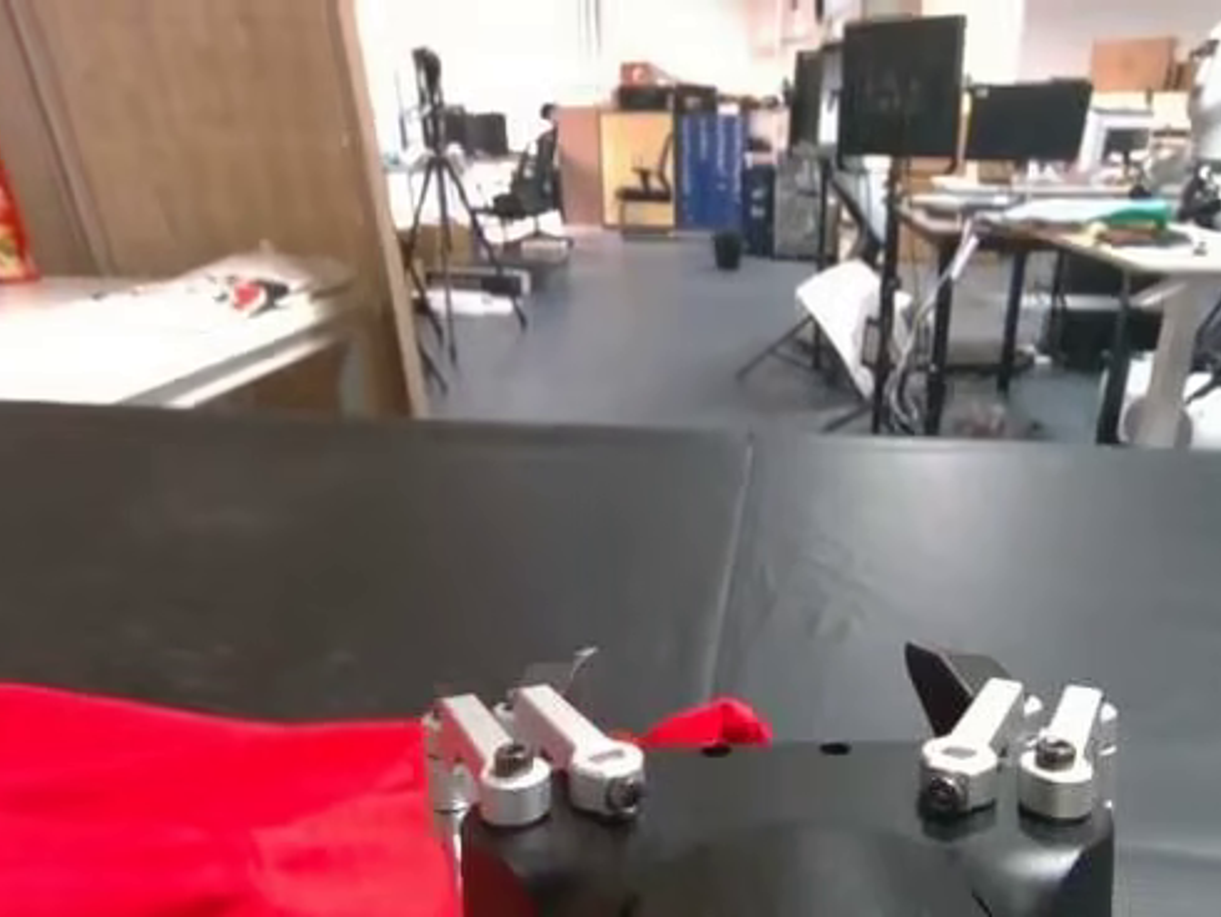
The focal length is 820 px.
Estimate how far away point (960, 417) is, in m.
2.870
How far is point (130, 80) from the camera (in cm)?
132.0
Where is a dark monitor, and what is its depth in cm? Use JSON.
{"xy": [1030, 115], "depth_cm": 355.1}
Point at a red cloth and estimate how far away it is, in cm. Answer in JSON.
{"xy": [100, 806], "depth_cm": 27.3}
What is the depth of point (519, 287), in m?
5.113
